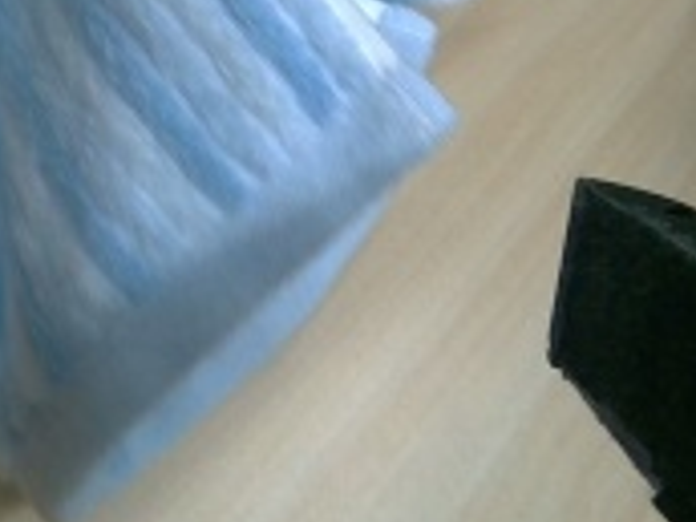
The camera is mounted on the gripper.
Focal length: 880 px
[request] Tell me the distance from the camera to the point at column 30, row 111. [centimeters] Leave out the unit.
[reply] 13.2
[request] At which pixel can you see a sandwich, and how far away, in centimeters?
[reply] Not in frame.
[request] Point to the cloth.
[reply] column 131, row 58
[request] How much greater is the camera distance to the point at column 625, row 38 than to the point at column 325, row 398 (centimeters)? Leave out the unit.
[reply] 8.6
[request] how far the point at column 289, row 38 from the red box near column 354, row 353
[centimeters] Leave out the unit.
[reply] No red box visible.
